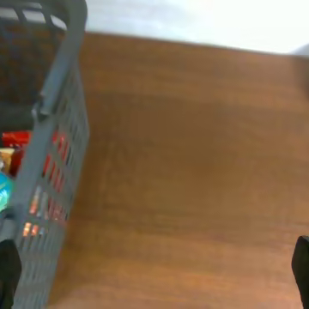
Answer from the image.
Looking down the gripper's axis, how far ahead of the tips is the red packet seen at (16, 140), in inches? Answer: About 14.1 inches
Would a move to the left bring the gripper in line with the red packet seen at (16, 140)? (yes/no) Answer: Yes
